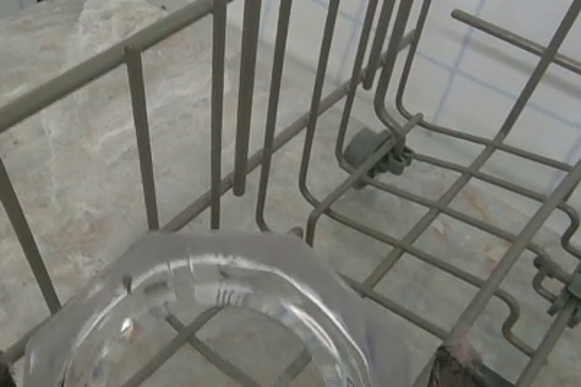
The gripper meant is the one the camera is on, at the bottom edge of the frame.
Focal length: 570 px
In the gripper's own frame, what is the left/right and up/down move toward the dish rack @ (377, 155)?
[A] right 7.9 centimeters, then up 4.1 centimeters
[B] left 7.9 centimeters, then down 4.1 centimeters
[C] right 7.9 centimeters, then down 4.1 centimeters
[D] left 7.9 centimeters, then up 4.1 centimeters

C

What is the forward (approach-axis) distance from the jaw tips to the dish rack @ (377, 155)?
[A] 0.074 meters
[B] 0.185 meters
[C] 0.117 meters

B

